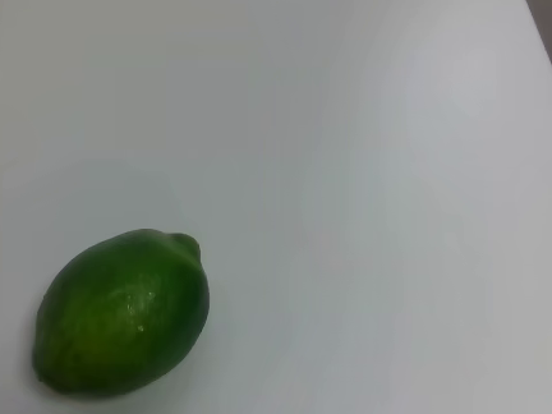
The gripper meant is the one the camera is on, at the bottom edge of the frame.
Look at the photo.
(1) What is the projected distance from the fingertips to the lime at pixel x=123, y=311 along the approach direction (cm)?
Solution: That'd be 19.5 cm.
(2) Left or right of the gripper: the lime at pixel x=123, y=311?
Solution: Left, as far as I can tell.
